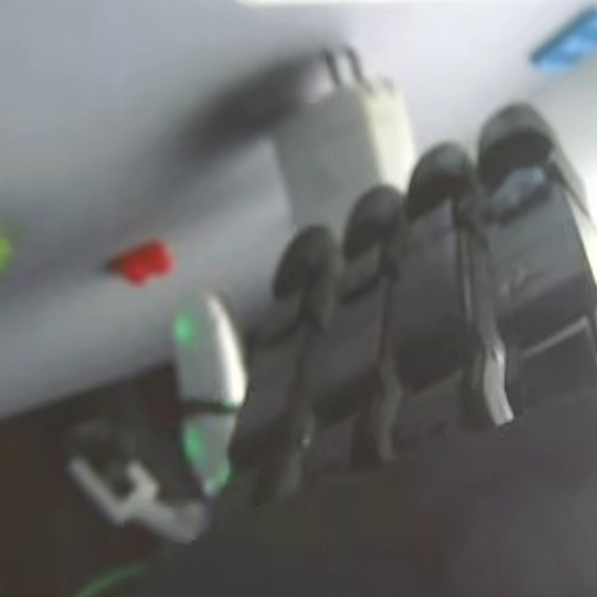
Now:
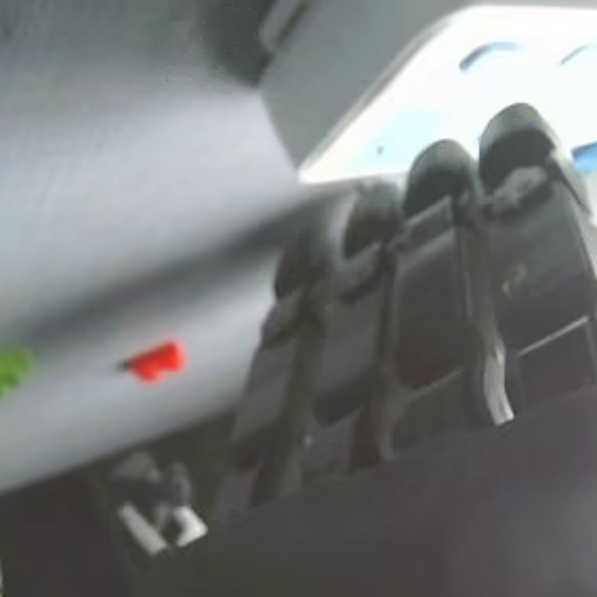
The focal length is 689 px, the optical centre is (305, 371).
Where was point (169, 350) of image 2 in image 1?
[154, 250]
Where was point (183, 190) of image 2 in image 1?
[132, 38]
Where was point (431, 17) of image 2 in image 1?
out of view
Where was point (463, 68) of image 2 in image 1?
out of view
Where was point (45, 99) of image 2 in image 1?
out of view
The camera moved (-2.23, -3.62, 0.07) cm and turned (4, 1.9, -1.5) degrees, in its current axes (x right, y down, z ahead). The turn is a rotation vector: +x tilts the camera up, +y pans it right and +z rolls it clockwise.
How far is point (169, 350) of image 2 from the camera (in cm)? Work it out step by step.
Match in image 1: (154, 250)
Lens distortion: small
Corrected for the turn = (154, 250) rotated by (-4, -1.9, 1.5) degrees = (134, 294)
Disparity in y = 294 - 350 = -56 px
Pixels from centre = 294 - 371 = -77 px
Depth = (focal length * move down - pixels from centre * move ahead) / disparity = (689 * (-3.62) - (-77) * 0.07) / (-56) = (-2494.18 - (-5.39)) / (-56) = -2488.79 / (-56) = 44.4 cm
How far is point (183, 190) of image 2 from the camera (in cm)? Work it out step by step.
Match in image 1: (132, 38)
Lens distortion: small
Corrected for the turn = (132, 38) rotated by (-4, -1.9, 1.5) degrees = (121, 88)
Disparity in y = 88 - 190 = -102 px
Pixels from centre = 88 - 371 = -283 px
Depth = (focal length * move down - pixels from centre * move ahead) / disparity = (689 * (-3.62) - (-283) * 0.07) / (-102) = (-2494.18 - (-19.81)) / (-102) = -2474.37 / (-102) = 24.3 cm
